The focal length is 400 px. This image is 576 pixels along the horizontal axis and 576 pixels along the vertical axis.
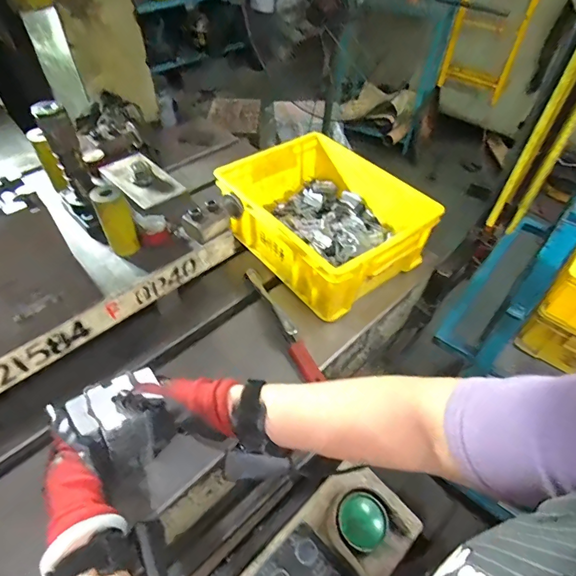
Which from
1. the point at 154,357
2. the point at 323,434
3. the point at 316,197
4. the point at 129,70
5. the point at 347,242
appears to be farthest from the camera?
the point at 129,70

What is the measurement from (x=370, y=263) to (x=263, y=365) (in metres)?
0.229

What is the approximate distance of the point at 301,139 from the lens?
2.738 feet

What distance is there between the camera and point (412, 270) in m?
0.764

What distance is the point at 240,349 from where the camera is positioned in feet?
2.132

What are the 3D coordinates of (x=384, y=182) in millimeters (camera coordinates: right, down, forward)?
(180, -197, 738)

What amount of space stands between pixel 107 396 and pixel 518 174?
689 millimetres

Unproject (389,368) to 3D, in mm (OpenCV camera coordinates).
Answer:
(289, 228, 1122)

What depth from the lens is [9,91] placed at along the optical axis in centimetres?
183.3

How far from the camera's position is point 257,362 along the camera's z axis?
2.054 ft

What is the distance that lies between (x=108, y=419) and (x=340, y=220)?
57.1 centimetres

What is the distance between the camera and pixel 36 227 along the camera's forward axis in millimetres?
522

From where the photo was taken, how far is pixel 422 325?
84.1 cm

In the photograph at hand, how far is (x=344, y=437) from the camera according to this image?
1.212 ft

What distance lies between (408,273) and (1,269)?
2.149ft

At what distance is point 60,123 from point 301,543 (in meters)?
0.655

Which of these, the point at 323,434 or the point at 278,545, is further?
the point at 278,545

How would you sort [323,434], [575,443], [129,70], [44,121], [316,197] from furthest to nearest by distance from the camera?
[129,70] > [316,197] > [44,121] > [323,434] > [575,443]

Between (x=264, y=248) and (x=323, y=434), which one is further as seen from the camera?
(x=264, y=248)

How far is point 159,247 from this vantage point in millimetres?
598

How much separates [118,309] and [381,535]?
49.5 cm

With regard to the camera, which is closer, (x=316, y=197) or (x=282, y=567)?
(x=282, y=567)

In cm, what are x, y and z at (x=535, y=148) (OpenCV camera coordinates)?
(37.1, -20.9, 59.3)
